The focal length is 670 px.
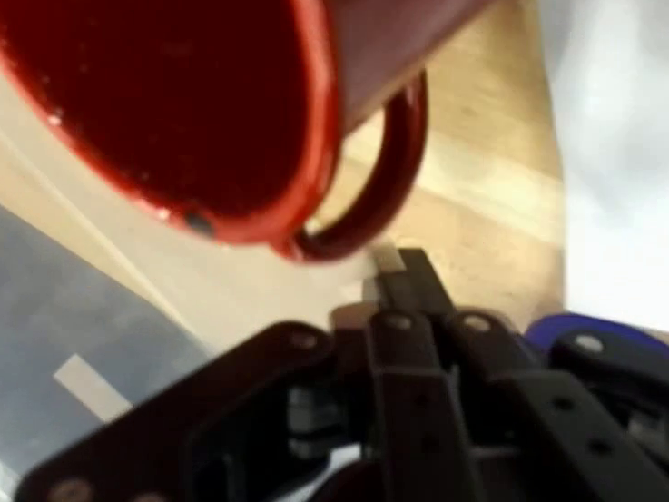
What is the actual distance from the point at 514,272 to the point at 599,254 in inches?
1.28

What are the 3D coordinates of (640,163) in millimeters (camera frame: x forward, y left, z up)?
(156, -69, 20)

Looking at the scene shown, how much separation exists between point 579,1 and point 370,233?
64 mm

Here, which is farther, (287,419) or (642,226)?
(642,226)

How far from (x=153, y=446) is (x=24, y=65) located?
3.37 inches

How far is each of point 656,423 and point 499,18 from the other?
89mm

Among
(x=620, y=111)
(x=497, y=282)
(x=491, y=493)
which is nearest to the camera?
(x=491, y=493)

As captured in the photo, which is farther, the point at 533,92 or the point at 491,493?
the point at 533,92

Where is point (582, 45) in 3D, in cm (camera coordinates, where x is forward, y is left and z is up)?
(14.2, -5.2, 4.3)

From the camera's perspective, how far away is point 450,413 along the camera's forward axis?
0.316 ft

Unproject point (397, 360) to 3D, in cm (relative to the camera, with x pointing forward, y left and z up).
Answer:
(11.3, -1.0, -1.8)

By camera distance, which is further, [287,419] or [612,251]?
[612,251]

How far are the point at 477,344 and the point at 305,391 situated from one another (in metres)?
0.033

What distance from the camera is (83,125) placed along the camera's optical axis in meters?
0.131

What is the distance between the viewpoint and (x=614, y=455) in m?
0.090

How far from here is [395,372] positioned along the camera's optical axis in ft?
0.347

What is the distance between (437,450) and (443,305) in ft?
0.181

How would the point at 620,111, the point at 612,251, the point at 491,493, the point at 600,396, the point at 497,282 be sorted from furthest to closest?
the point at 497,282 > the point at 612,251 > the point at 620,111 > the point at 600,396 > the point at 491,493

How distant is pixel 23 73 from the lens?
0.131 m

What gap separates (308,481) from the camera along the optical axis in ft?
0.399

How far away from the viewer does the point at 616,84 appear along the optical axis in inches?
5.68

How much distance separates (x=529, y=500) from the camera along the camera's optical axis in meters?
0.090

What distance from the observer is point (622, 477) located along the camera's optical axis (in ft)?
0.278
